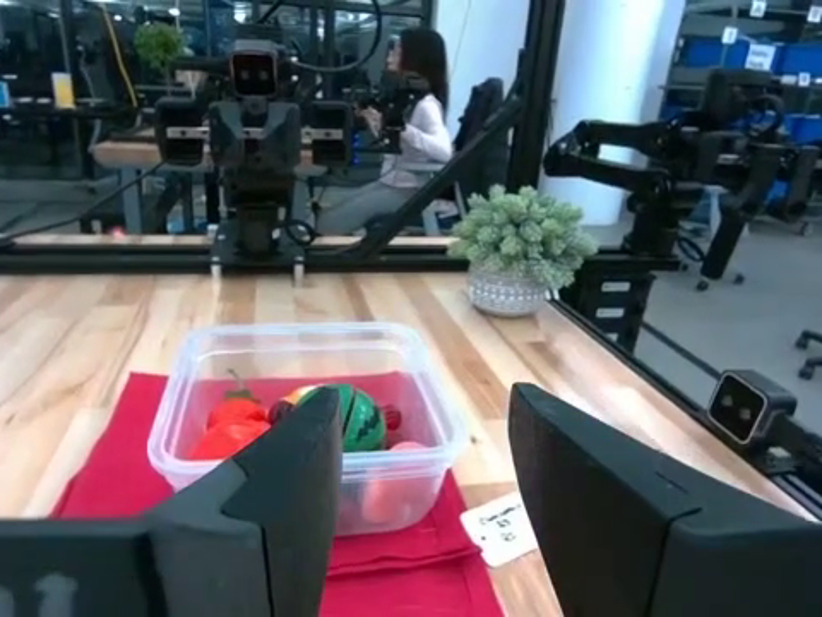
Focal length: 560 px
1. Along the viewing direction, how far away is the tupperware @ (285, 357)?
16.6 inches.
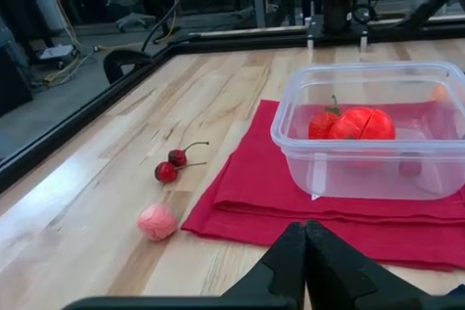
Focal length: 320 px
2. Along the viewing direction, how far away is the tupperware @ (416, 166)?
9.8 inches.
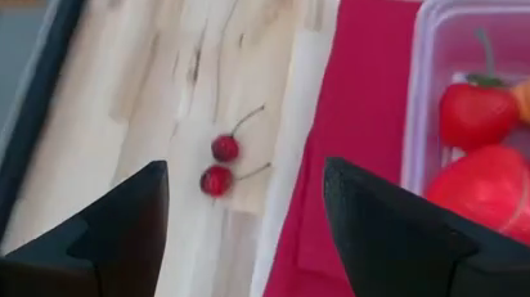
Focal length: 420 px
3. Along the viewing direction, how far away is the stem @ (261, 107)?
12.9 inches.
